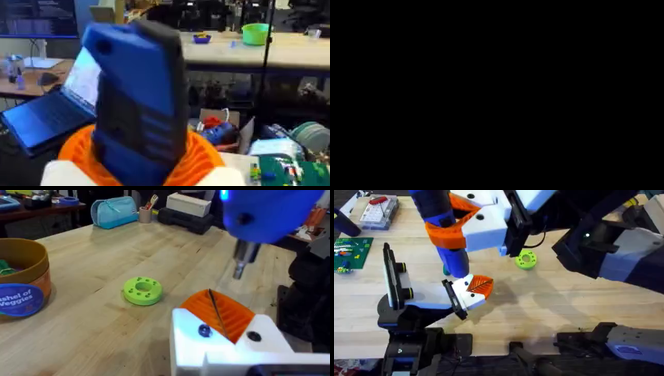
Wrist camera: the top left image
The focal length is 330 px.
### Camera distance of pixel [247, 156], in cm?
about 88 centimeters

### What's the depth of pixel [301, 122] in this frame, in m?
about 2.19 meters

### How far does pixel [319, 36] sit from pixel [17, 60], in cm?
about 223 centimeters

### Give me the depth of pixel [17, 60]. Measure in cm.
about 176 centimeters

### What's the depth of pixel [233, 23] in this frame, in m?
about 5.31 meters

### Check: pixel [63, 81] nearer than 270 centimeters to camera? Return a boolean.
true

